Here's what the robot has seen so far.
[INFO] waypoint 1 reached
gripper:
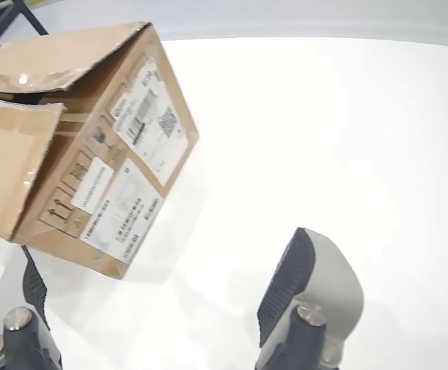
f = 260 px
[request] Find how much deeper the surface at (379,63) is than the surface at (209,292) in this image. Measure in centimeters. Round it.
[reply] 9 centimetres
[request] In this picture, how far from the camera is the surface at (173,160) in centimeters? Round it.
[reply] 36 centimetres
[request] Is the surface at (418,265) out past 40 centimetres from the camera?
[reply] No
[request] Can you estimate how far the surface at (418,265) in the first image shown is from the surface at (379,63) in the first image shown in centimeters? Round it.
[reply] 26 centimetres
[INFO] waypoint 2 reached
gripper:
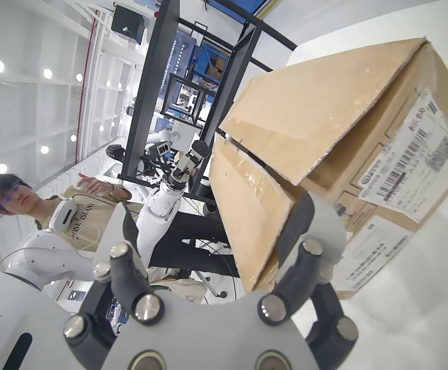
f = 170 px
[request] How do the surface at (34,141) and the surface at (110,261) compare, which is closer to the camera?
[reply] The surface at (110,261)
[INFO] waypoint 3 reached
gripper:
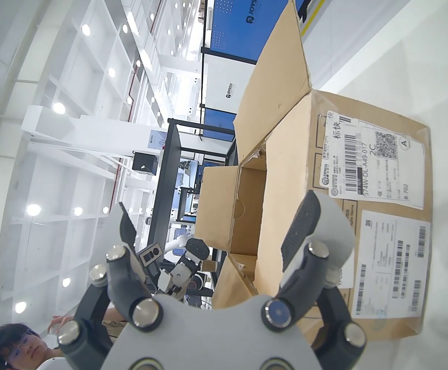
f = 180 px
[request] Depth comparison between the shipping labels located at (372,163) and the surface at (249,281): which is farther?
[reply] The surface at (249,281)
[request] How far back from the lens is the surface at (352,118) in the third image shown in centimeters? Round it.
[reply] 17 centimetres
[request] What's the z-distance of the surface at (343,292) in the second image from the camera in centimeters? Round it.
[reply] 21 centimetres
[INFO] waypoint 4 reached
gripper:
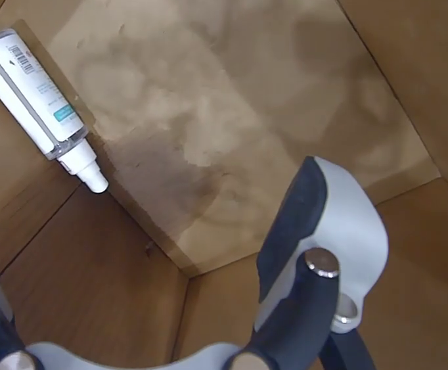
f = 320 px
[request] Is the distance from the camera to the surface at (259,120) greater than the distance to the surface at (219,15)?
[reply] Yes
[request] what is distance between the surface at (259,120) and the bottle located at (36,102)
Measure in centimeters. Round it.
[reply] 16 centimetres
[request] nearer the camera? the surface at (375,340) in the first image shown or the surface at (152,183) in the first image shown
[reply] The surface at (375,340) in the first image shown
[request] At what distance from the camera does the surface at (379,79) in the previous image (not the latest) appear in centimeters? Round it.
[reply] 26 centimetres
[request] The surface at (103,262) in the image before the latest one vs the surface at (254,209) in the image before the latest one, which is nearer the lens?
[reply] The surface at (103,262) in the image before the latest one
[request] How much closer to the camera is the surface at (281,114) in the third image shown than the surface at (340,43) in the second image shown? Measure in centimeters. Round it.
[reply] 13 centimetres
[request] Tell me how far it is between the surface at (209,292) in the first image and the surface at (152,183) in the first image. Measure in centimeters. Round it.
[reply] 15 centimetres
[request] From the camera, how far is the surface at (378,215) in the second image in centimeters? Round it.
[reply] 15 centimetres
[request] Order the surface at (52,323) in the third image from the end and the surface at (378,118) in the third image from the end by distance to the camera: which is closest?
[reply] The surface at (378,118) in the third image from the end
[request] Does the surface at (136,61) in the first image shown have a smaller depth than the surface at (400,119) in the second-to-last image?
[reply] No
